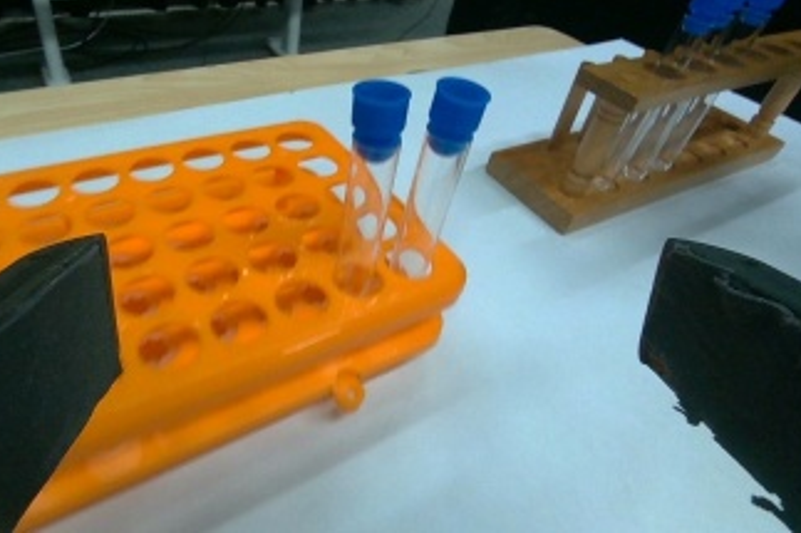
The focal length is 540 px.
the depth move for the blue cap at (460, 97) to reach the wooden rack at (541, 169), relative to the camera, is farther
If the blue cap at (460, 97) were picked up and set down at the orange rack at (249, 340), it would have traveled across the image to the left.
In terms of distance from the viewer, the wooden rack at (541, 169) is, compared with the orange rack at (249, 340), farther.
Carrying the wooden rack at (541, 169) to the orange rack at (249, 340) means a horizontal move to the left in the frame.
